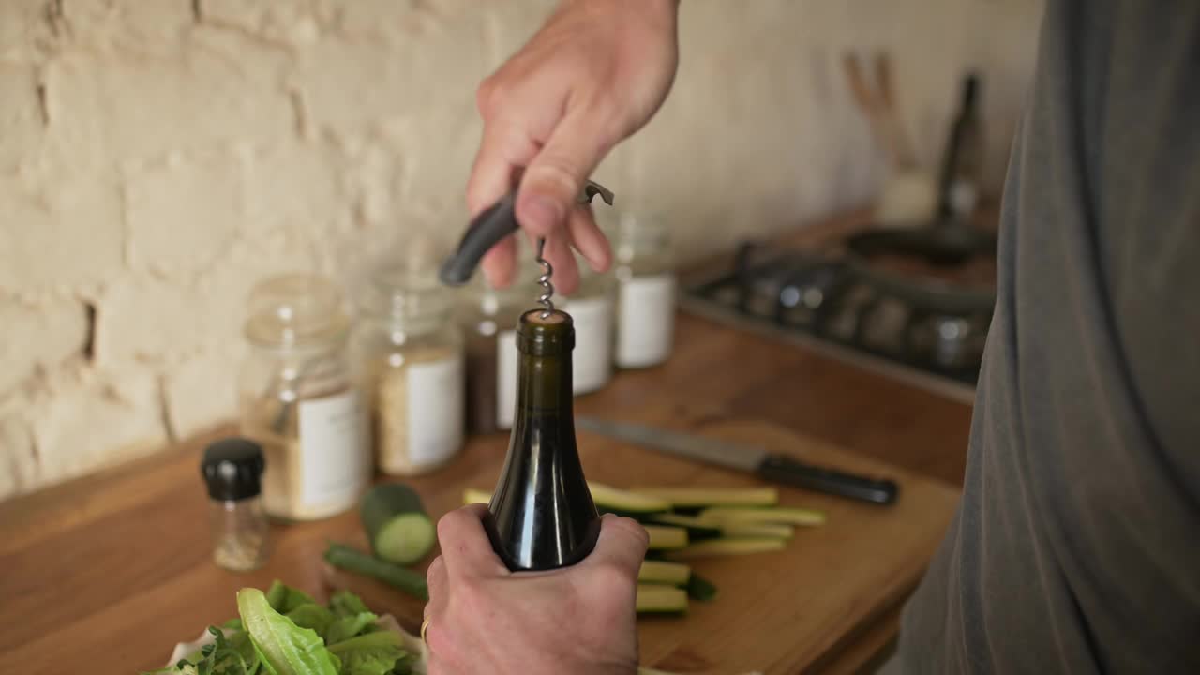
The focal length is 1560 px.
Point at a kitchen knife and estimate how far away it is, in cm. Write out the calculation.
Location: (748, 460)
Endpoints: (575, 419), (894, 496)
Size in pixels = sqrt((894 - 575)^2 + (496 - 419)^2) = 328 px
Physical size ≈ 25.3 cm
Depth = focal length * physical size / size in pixels = 1560 * 25.3 / 328 = 120.3 cm
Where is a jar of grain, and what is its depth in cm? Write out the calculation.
Location: (304, 398)
Endpoints: (287, 277), (318, 517)
Size in pixels = sqrt((318 - 287)^2 + (517 - 277)^2) = 242 px
Physical size ≈ 17.4 cm
Depth = focal length * physical size / size in pixels = 1560 * 17.4 / 242 = 112.2 cm
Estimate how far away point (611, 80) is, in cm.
90.9
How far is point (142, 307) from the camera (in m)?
1.186
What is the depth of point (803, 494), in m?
1.183
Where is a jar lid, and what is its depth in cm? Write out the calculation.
Location: (295, 311)
Endpoints: (249, 314), (342, 308)
Size in pixels = sqrt((342 - 249)^2 + (314 - 308)^2) = 93 px
Physical size ≈ 6.8 cm
Depth = focal length * physical size / size in pixels = 1560 * 6.8 / 93 = 114.1 cm
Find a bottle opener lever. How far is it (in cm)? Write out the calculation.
Location: (497, 232)
Endpoints: (438, 274), (598, 183)
Size in pixels = sqrt((598 - 438)^2 + (274 - 183)^2) = 184 px
Physical size ≈ 9.9 cm
Depth = focal length * physical size / size in pixels = 1560 * 9.9 / 184 = 83.9 cm
